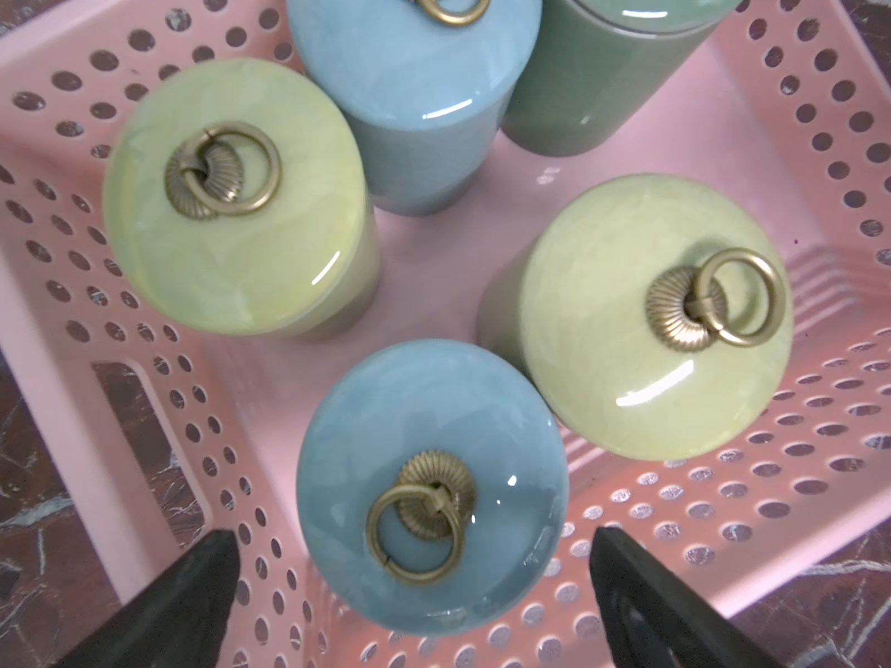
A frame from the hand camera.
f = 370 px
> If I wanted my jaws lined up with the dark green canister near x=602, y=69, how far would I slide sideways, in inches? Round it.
Right 3 inches.
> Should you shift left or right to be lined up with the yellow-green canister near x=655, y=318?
Right.
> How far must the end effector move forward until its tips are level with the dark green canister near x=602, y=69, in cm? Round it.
10 centimeters.
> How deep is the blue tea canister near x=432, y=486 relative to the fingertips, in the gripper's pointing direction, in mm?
7 millimeters.
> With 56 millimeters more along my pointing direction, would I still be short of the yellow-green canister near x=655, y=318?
No.
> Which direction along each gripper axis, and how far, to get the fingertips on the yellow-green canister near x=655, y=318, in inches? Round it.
Right 3 inches; up 2 inches; forward 1 inch.
